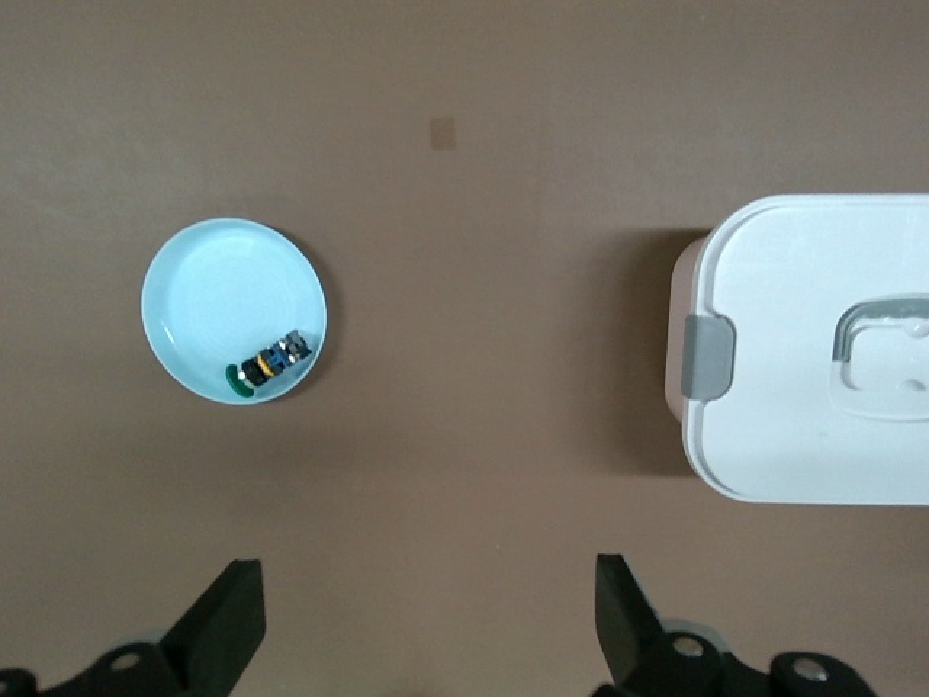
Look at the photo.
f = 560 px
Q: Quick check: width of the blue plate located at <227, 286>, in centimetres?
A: 18.8
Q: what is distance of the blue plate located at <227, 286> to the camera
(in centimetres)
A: 57.0
